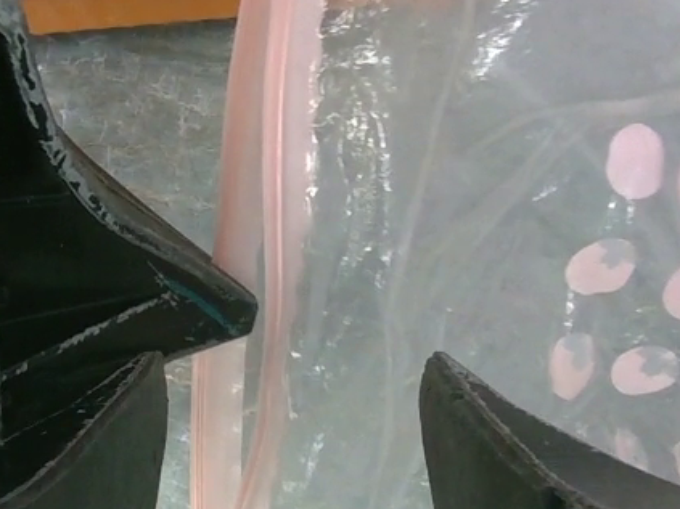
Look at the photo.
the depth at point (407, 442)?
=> 336 mm.
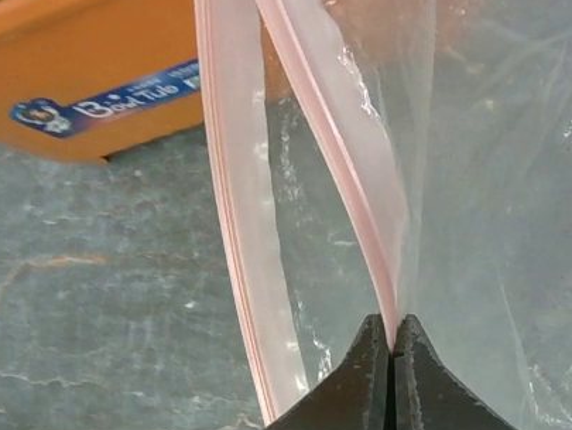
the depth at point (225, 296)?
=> 391 mm.
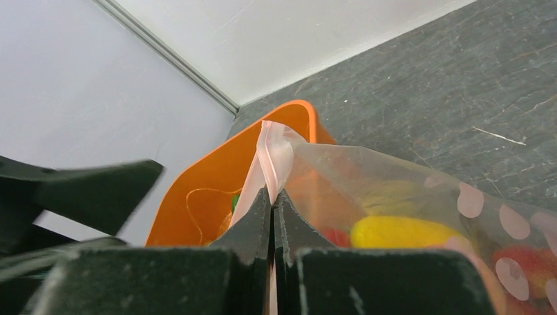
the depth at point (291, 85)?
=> 863 mm.
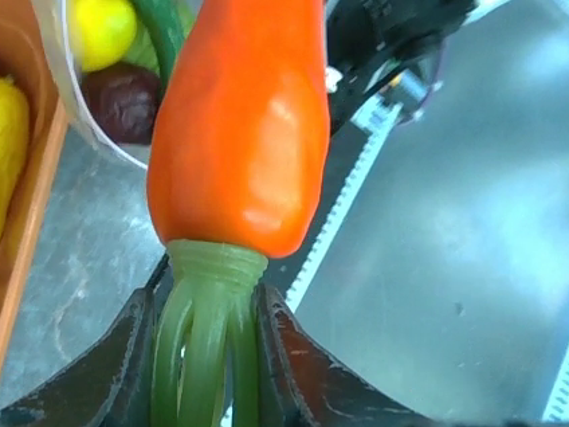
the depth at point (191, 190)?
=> 121 mm.
